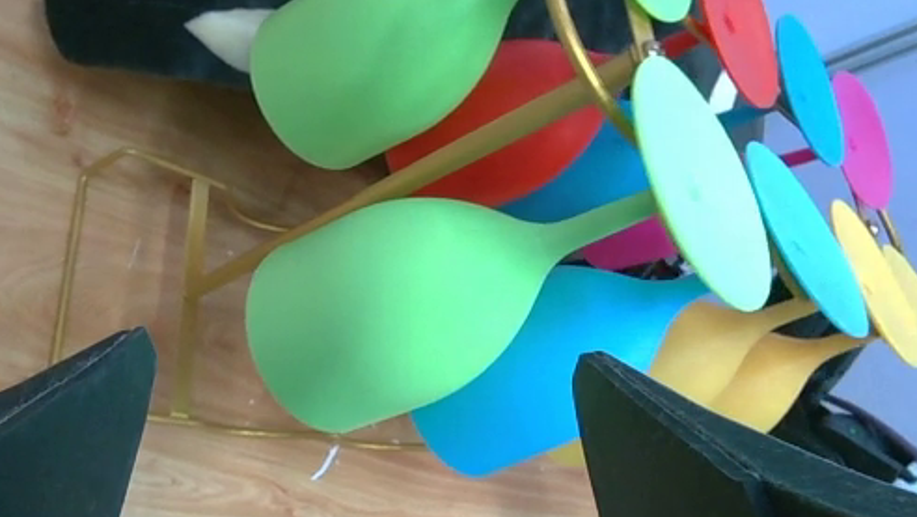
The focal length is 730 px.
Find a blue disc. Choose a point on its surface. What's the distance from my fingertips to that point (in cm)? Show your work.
Where the fingertips would meet: at (359, 355), depth ≈ 14.9 cm
Blue disc: at (809, 249), depth ≈ 24.9 cm
Forward = object depth − fingertip depth = 24.9 − 14.9 = 10.0 cm
Right of the fingertips ≈ 15.5 cm
Down from the fingertips ≈ -2.4 cm
Total distance = √(forward² + right² + down²) = √(10.0² + 15.5² + (-2.4)²) = 18.6 cm
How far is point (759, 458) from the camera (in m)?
0.089
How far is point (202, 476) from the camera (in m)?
0.448
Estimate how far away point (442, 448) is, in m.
0.320
